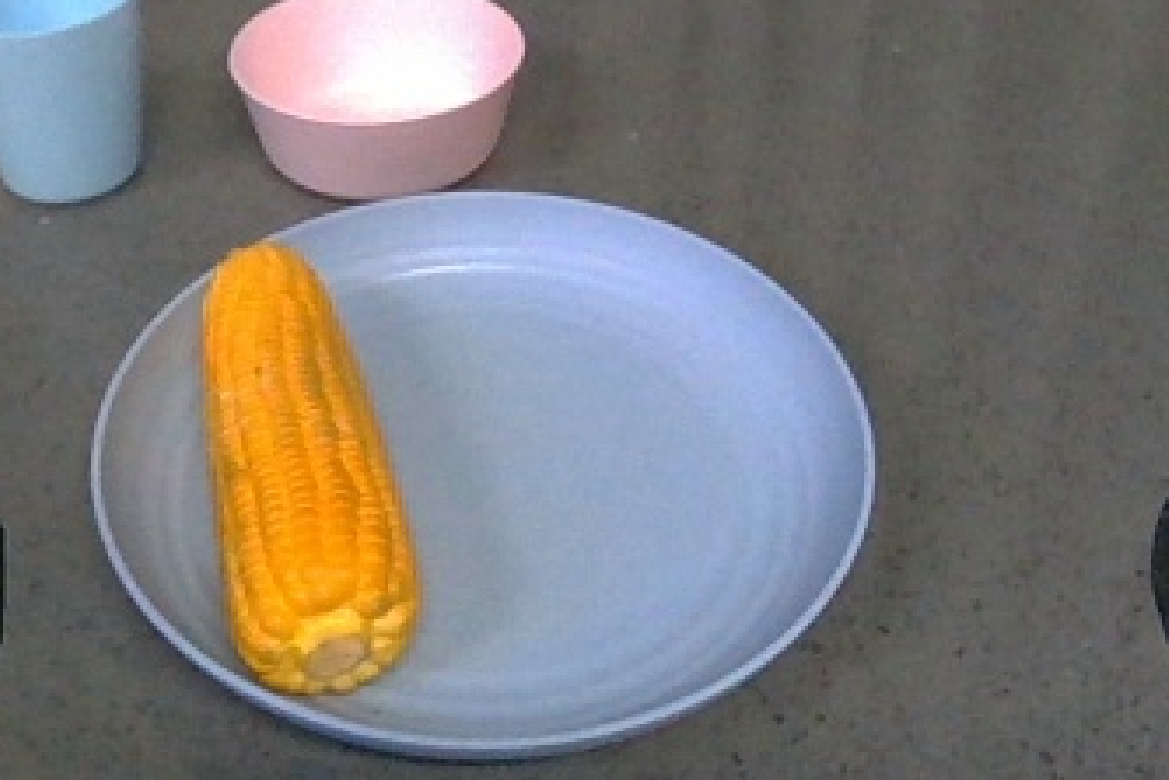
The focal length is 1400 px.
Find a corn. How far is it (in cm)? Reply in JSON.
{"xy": [313, 466], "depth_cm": 35.8}
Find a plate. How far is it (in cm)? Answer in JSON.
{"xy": [635, 473], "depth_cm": 41.1}
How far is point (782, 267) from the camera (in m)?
0.504
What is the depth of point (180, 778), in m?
0.334
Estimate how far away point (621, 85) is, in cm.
61.7
